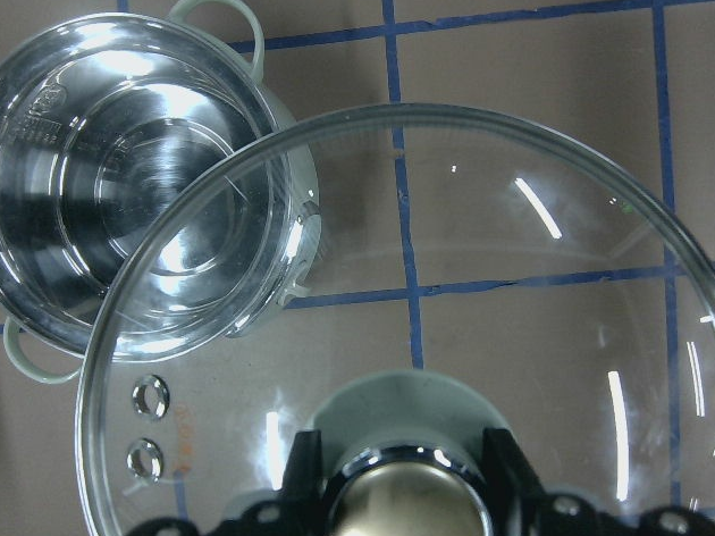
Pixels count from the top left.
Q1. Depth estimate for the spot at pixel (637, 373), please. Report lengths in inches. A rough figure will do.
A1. ~19 in

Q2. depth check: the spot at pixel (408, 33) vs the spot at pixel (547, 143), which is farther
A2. the spot at pixel (408, 33)

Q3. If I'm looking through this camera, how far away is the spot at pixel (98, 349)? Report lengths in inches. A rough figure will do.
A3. ~8 in

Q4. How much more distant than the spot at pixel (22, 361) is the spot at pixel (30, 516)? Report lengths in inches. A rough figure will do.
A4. ~5 in

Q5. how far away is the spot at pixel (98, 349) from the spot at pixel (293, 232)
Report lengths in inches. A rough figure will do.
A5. ~7 in

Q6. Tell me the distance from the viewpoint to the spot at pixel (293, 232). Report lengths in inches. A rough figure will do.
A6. ~15 in

